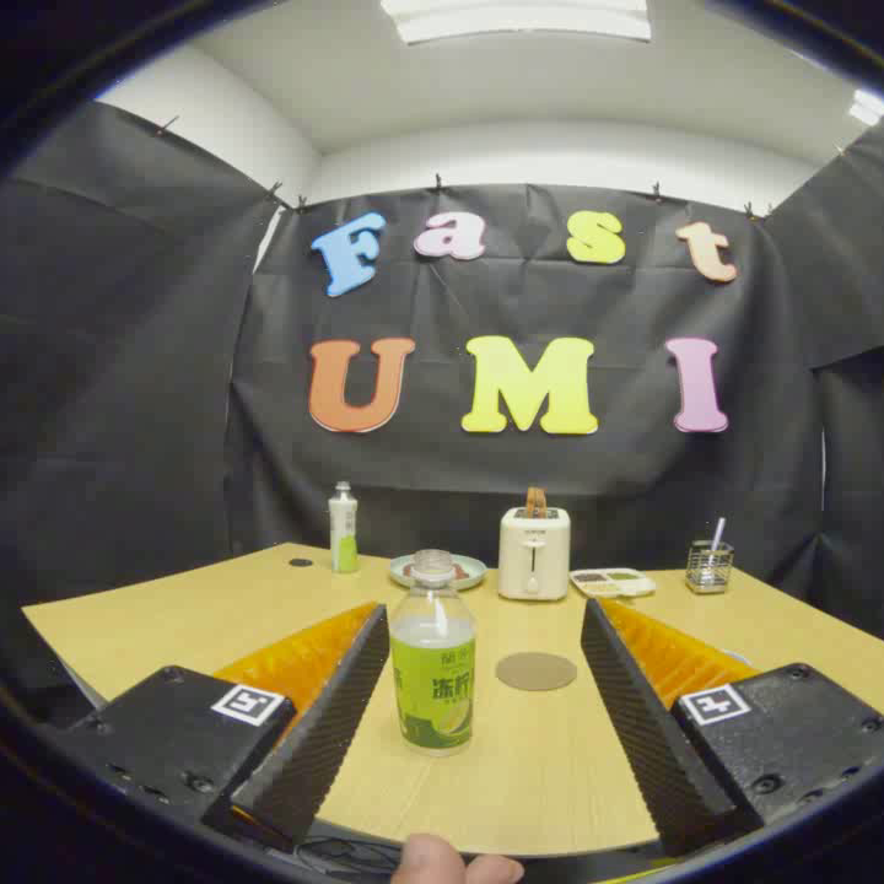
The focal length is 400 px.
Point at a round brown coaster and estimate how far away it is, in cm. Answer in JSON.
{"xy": [535, 670], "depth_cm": 38.3}
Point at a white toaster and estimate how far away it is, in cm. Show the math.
Pixel: (534, 555)
Endpoints: (500, 553), (569, 553)
Size in the image = 569 - 500 = 69 px
Actual size ≈ 11.6 cm
Distance = focal length * actual size / size in the image = 400 * 11.6 / 69 = 67.2 cm
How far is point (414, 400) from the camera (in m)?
0.987
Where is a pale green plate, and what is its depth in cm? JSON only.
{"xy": [473, 575], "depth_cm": 76.4}
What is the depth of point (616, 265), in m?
0.954
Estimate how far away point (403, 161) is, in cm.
113.6
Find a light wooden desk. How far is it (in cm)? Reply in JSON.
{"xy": [176, 620], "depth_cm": 36.7}
